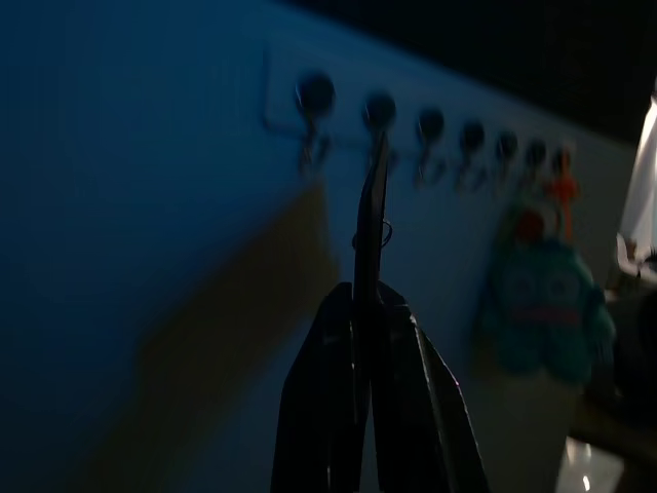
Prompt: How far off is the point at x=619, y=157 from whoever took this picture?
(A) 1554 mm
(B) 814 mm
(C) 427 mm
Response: C

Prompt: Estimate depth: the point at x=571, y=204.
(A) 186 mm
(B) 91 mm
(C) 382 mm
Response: C

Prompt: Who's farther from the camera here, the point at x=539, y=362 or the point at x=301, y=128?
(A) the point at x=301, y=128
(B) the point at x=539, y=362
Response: B

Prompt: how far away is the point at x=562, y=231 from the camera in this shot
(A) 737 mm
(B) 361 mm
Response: B

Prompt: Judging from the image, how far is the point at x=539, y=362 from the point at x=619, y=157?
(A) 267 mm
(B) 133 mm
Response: A

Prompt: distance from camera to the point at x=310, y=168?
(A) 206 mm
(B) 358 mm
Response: A

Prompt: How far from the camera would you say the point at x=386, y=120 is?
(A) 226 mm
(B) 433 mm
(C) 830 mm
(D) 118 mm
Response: A

